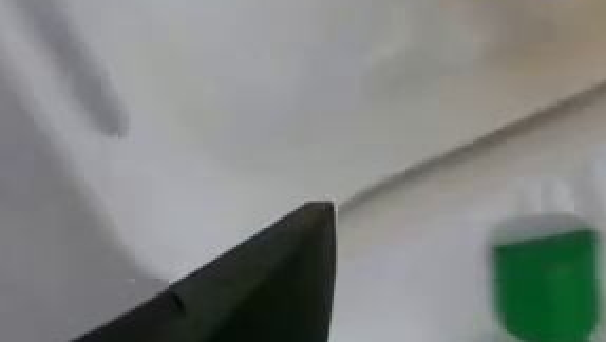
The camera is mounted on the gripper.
> Depth of pixel <387, 294> from the viewer (mm)? Just the number.
246
> Depth of pixel <62, 237> from the viewer (mm)? Just the number.
245
> Depth of pixel <353, 72> from the viewer (mm)? Just the number.
220
